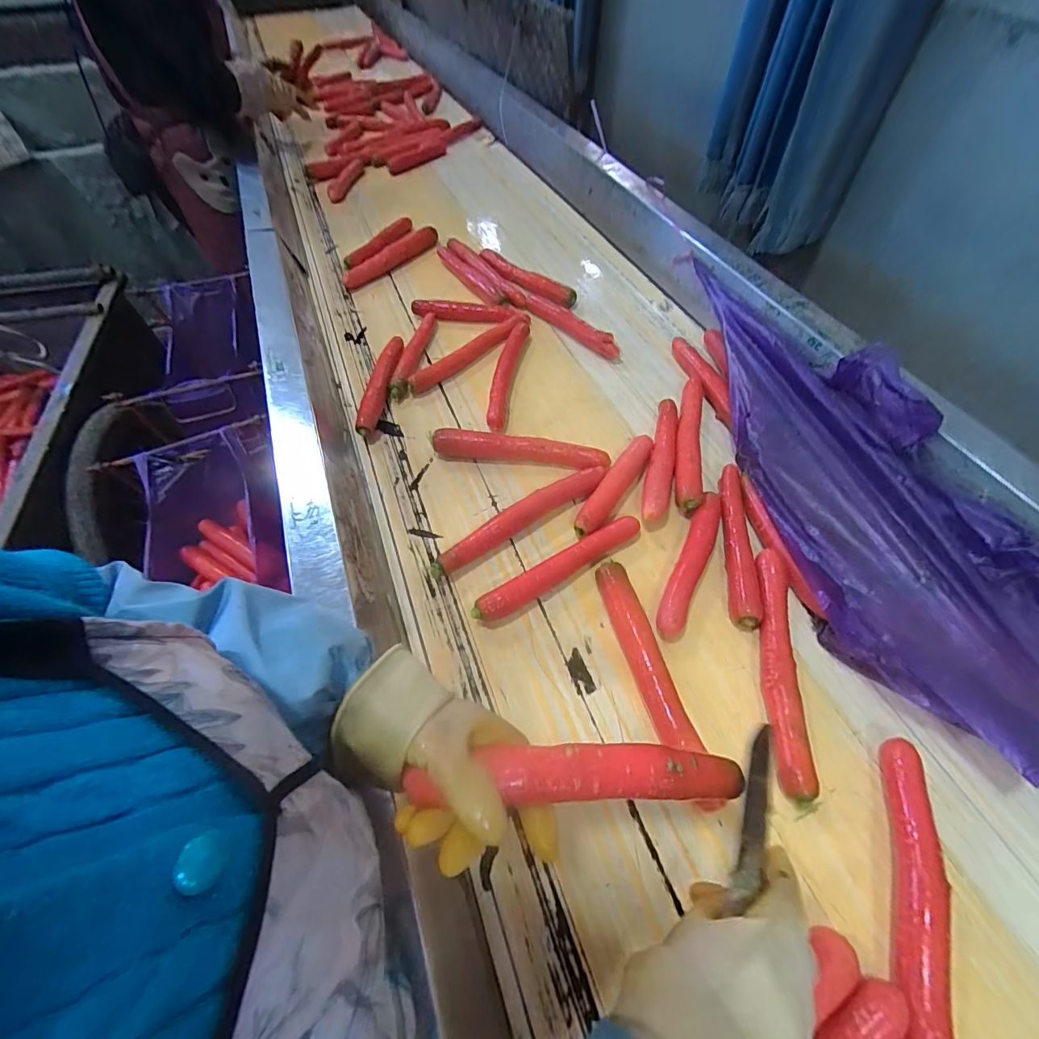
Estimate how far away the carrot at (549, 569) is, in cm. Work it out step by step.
Edges: (475, 618), (640, 524)
True size ~ 23.5 cm
Apparent size = sqrt((640 - 475)**2 + (618 - 524)**2) = 190 px
Focal length ~ 450 px
Distance = focal length * true size / apparent size = 450 * 23.5 / 190 = 55.7 cm
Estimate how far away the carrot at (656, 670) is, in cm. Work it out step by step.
Edges: (602, 564), (684, 750)
True size ~ 21.7 cm
Apparent size = sqrt((684 - 602)**2 + (750 - 564)**2) = 203 px
Distance = focal length * true size / apparent size = 450 * 21.7 / 203 = 48.1 cm
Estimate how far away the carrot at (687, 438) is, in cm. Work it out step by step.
Edges: (689, 378), (688, 516)
True size ~ 20.4 cm
Apparent size = sqrt((689 - 688)**2 + (516 - 378)**2) = 138 px
Distance = focal length * true size / apparent size = 450 * 20.4 / 138 = 66.5 cm
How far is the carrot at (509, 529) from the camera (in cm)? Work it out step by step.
Edges: (432, 568), (605, 469)
True size ~ 26.9 cm
Apparent size = sqrt((605 - 432)**2 + (568 - 469)**2) = 199 px
Distance = focal length * true size / apparent size = 450 * 26.9 / 199 = 60.8 cm
